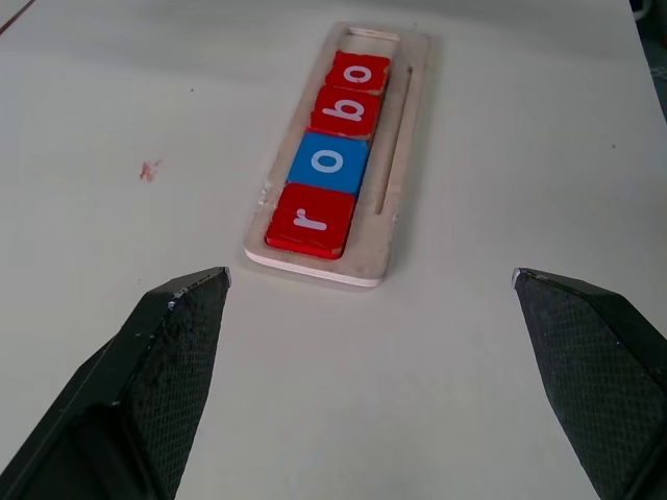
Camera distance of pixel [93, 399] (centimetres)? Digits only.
5.6

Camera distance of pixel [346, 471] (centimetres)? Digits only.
13.2

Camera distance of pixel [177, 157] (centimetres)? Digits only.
19.0

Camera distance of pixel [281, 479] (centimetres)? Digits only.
12.7

